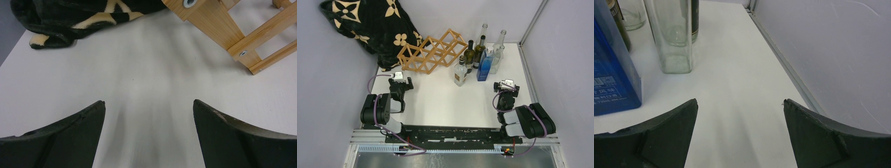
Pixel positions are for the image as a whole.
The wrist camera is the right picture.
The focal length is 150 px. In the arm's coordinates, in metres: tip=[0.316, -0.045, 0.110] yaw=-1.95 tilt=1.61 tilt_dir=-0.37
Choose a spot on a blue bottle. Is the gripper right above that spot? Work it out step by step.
Blue bottle: pixel (611, 70)
Where the gripper would land: (725, 139)
Gap right in the picture ≈ -0.134 m
Gap up in the picture ≈ 0.027 m
Picture right, in the arm's axes = (cos(yaw), sin(yaw)) = (cos(-1.95), sin(-1.95)) = (-0.370, -0.929)
Picture up, in the arm's axes = (-sin(yaw), cos(yaw)) = (0.929, -0.370)
Move = gap right * picture right + gap up * picture up = -0.134 * (-0.370, -0.929) + 0.027 * (0.929, -0.370) = (0.075, 0.114) m
New position = tip + move = (0.316, -0.045) + (0.075, 0.114) = (0.391, 0.069) m
Distance to move = sqrt(0.075^2 + 0.114^2) = 0.136 m
Lined up (within 0.02 m)? 0.136 >= 0.02, so no
